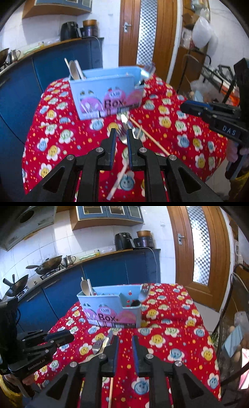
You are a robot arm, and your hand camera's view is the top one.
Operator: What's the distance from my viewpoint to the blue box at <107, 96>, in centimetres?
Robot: 21.8
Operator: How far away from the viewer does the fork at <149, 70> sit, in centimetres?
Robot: 24.7
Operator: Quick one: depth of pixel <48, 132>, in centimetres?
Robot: 19.1
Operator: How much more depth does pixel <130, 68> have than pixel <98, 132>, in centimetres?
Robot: 5.2
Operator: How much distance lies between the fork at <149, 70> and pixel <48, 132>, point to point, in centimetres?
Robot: 32.3
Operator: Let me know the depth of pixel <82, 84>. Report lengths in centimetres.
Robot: 18.1
